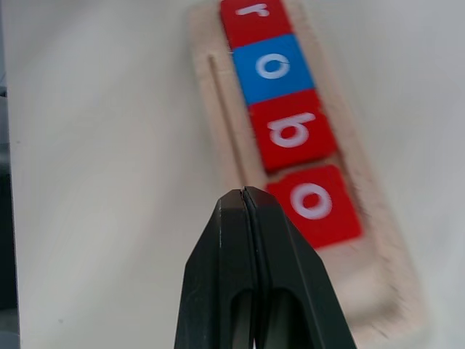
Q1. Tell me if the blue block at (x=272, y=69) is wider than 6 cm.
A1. no

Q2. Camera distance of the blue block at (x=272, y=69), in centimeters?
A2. roughly 12.5 cm

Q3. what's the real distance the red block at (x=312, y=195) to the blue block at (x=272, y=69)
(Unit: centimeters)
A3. roughly 5.8 cm

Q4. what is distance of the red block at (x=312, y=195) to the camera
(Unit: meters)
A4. roughly 0.107 m

